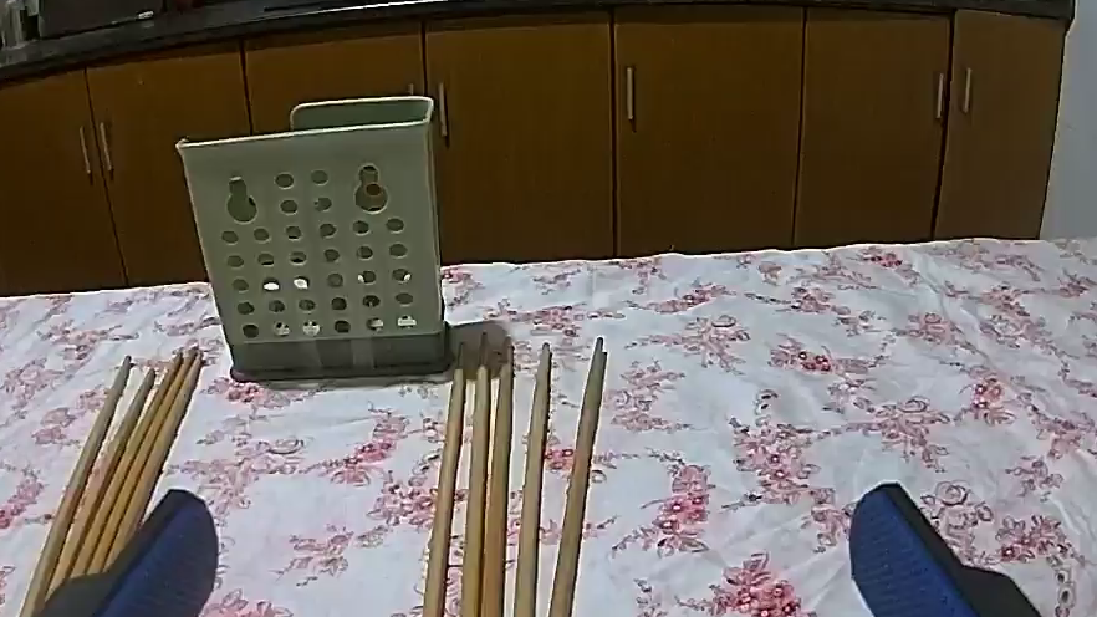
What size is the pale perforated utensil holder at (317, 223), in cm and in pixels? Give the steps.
Physical size ≈ 15.7 cm
Opposite edges: (303, 104), (321, 376)
Apparent size = √((321 - 303)² + (376 - 104)²) = 273 px
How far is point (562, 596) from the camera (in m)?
0.272
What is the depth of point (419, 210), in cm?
39.0
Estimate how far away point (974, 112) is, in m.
1.587
